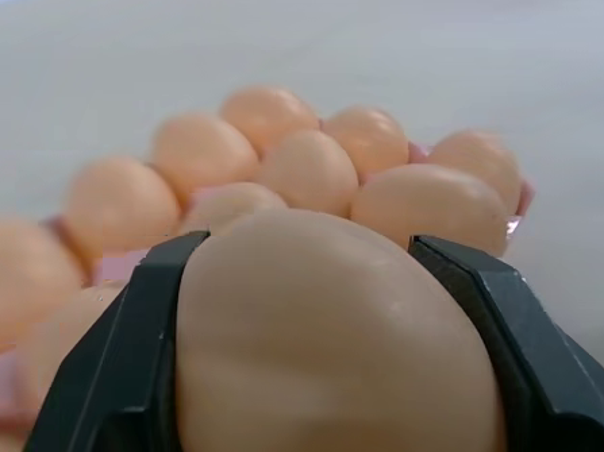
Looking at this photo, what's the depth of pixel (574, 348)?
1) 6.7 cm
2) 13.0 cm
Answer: 1) 6.7 cm
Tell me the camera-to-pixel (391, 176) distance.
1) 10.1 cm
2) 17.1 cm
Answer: 2) 17.1 cm
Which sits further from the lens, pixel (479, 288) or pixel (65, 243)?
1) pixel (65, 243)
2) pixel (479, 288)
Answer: 1) pixel (65, 243)
